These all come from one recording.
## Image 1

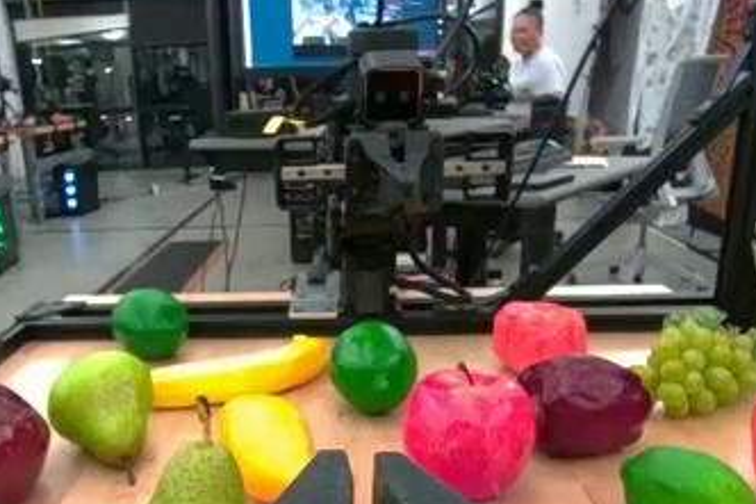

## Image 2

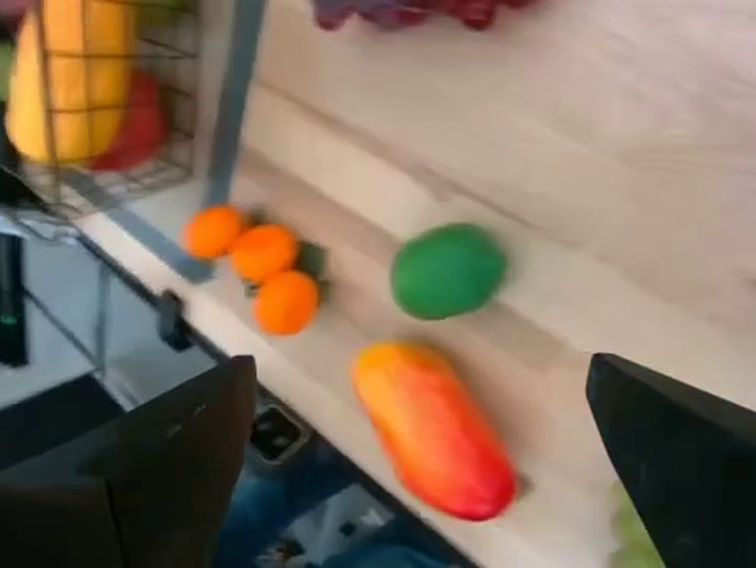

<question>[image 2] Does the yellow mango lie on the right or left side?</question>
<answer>left</answer>
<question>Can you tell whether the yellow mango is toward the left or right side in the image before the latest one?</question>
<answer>left</answer>
